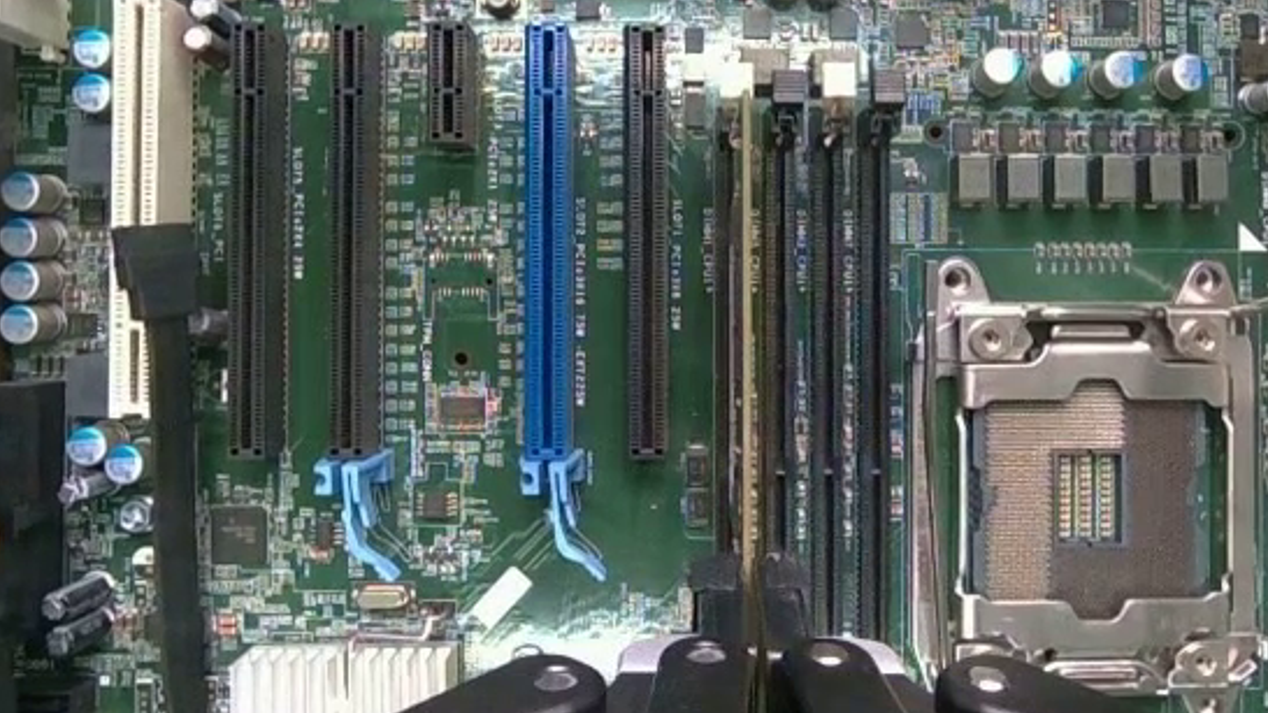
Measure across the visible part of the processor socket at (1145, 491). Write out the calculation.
Physical size ≈ 6.6 cm
Endpoints: (956, 495), (1254, 490)
Size in pixels = sqrt((1254 - 956)^2 + (495 - 490)^2) = 298 px
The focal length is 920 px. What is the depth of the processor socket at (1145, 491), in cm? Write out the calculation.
Depth = focal length * physical size / size in pixels = 920 * 6.6 / 298 = 20.4 cm
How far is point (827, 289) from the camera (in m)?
0.196
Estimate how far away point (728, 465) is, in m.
0.196
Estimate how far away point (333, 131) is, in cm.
19.1
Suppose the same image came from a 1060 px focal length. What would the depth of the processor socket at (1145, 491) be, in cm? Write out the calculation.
Depth = focal length * physical size / size in pixels = 1060 * 6.6 / 298 = 23.5 cm
